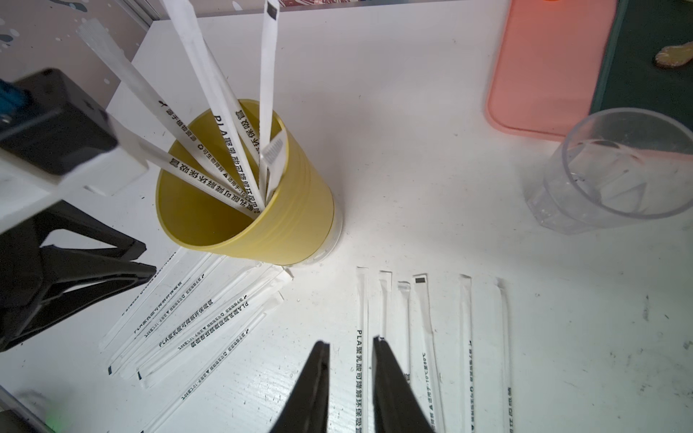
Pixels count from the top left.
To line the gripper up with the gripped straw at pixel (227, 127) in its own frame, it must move 0.064 meters up.
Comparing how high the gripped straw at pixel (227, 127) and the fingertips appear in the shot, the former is higher.
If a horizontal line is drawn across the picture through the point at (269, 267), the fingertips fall below it.
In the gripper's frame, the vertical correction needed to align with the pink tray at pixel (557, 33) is 0.142 meters up.
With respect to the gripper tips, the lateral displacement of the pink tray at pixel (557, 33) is 0.265 meters right.
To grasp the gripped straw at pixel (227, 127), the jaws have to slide left.
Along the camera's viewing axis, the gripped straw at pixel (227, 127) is 0.161 meters out.
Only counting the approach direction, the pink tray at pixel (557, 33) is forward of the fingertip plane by 0.314 meters.
